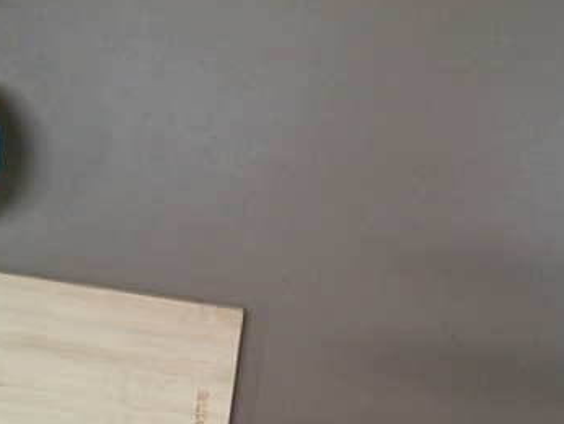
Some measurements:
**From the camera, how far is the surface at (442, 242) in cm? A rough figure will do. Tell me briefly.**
It's roughly 59 centimeters from the lens.

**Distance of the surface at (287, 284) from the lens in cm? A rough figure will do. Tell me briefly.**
59 centimeters from the camera.

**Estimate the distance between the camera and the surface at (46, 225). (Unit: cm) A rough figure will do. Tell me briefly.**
I'd estimate 60 centimeters.

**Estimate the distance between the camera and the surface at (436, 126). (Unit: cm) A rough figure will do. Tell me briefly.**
It's about 58 centimeters away.

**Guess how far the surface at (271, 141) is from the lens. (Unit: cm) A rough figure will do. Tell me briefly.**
Roughly 59 centimeters from the viewpoint.

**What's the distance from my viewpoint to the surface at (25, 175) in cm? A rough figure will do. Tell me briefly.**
I'd estimate 60 centimeters.

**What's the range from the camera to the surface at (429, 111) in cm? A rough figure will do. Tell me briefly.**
It's 58 centimeters away.

